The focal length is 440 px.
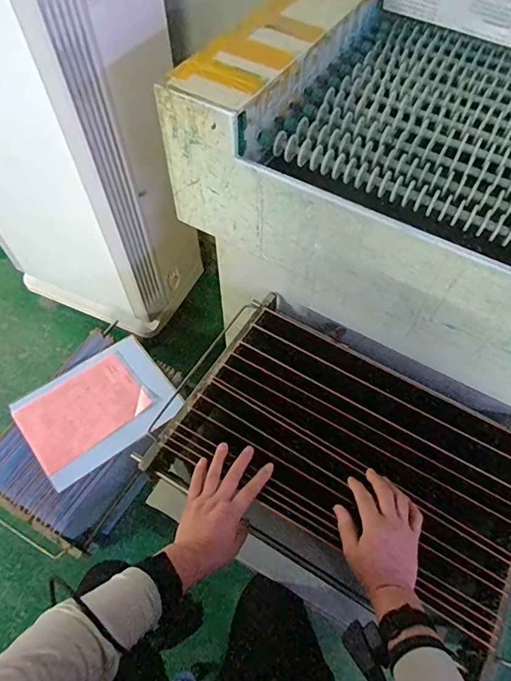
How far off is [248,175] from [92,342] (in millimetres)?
883

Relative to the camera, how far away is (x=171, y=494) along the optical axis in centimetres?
94.1

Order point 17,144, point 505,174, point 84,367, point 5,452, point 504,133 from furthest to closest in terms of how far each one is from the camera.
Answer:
point 17,144 > point 84,367 > point 5,452 > point 504,133 > point 505,174

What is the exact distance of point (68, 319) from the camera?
1913mm

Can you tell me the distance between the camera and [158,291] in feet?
5.499

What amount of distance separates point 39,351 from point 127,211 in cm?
83.9

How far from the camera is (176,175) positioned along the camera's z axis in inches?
32.90

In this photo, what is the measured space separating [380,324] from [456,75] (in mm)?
566

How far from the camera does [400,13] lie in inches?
40.21

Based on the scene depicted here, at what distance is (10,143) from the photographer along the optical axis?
1635mm

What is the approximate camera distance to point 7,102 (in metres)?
1.519

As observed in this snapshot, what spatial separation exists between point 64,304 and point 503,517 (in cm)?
180.7

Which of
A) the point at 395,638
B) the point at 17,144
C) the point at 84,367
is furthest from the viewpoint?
the point at 17,144

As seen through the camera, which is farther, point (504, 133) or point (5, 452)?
point (5, 452)

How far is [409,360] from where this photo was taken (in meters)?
0.892

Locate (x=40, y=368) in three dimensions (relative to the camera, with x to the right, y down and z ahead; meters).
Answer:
(-0.863, 0.113, 1.810)

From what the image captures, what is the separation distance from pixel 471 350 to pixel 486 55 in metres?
0.707

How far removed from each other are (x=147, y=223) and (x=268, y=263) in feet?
2.326

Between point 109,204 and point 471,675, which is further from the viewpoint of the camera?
point 109,204

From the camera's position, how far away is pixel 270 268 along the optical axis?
902mm

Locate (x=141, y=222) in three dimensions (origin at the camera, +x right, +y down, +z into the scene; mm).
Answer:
(-360, -374, 1416)

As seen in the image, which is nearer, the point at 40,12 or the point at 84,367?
the point at 40,12

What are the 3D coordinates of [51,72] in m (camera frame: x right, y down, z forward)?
(-0.415, -0.547, 0.927)
